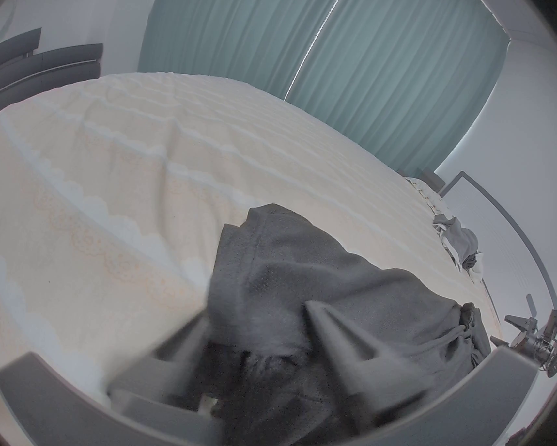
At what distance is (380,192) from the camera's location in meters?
0.41

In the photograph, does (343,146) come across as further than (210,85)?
Yes

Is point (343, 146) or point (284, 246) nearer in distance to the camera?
point (284, 246)

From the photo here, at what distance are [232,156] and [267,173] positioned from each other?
0.04m

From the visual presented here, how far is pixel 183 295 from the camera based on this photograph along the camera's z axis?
0.07m

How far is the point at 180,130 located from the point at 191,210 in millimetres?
130

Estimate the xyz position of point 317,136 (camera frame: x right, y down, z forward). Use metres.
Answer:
(0.125, -0.268, 0.491)

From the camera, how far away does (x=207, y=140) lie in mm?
180

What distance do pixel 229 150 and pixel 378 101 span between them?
1.63 metres

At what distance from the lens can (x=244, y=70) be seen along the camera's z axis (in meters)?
1.11

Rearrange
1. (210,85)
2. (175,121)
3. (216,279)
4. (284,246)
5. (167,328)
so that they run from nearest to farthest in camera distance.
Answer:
(167,328)
(216,279)
(284,246)
(175,121)
(210,85)

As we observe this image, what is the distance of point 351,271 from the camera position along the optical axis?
14.4cm

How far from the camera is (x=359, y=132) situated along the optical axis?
1.35 metres

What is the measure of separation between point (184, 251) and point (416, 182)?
1662 millimetres

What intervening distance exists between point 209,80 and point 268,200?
2.445 ft

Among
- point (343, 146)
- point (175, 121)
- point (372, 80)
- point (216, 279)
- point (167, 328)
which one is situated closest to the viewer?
point (167, 328)

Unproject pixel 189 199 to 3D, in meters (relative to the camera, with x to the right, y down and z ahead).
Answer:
(-0.066, -0.018, 0.115)

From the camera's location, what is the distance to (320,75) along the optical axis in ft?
3.56

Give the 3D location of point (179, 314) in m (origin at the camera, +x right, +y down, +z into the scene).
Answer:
(-0.047, 0.045, 0.068)

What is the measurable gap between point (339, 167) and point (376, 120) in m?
1.41

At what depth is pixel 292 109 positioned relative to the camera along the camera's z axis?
2.634 feet

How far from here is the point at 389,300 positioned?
0.15 metres

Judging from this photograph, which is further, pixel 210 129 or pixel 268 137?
pixel 268 137
